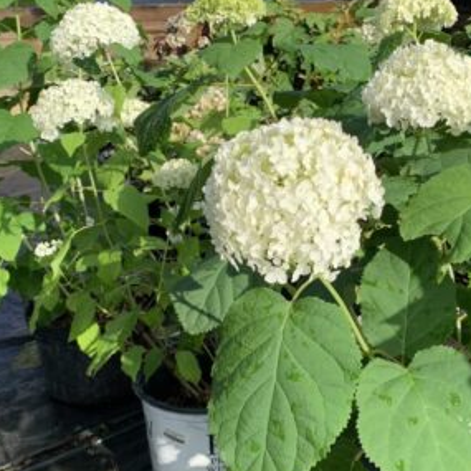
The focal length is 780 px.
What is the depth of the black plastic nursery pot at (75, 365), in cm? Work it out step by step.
Opposite edges: (43, 379), (130, 380)
Physical size: about 27.7 cm
Size in the image = sqrt((130 - 43)^2 + (380 - 379)^2) = 87 px
Depth = focal length * physical size / size in the image = 780 * 27.7 / 87 = 248.3 cm
